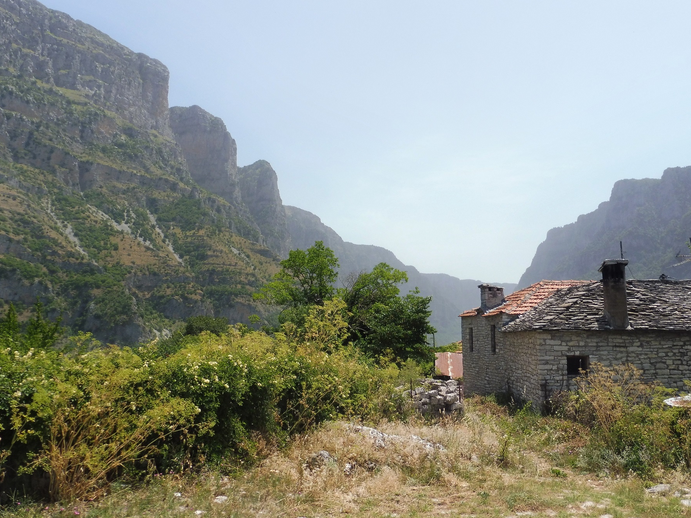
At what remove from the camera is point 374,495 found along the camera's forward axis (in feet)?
21.1

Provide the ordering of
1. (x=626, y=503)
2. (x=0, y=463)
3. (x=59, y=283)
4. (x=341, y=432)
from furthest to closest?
1. (x=59, y=283)
2. (x=341, y=432)
3. (x=626, y=503)
4. (x=0, y=463)

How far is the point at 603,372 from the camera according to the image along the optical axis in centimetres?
1197

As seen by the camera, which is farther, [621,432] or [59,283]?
[59,283]

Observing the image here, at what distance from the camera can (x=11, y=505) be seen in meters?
5.12

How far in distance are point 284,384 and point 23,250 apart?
77.9 meters

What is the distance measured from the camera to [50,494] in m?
5.25

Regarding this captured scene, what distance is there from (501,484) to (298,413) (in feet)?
13.1

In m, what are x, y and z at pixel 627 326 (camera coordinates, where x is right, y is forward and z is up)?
(9.00, 14.12, -2.15)

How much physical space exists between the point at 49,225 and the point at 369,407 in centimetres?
8086

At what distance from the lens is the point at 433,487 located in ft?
22.9

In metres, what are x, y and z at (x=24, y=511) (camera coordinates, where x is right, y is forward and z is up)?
(-3.23, 4.72, -2.55)

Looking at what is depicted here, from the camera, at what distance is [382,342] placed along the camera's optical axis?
23.1m

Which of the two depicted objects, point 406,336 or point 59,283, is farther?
point 59,283

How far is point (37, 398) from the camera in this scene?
16.1ft

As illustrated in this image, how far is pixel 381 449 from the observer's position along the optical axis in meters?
8.09

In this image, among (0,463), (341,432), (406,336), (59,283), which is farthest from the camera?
(59,283)

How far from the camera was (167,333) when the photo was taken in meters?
74.7

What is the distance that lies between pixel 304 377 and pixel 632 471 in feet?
20.6

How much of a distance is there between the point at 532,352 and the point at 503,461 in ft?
25.0

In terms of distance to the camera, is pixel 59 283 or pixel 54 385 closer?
pixel 54 385

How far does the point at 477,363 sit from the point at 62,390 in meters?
20.6

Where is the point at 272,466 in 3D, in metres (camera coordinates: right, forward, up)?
(-1.11, 7.04, -3.19)
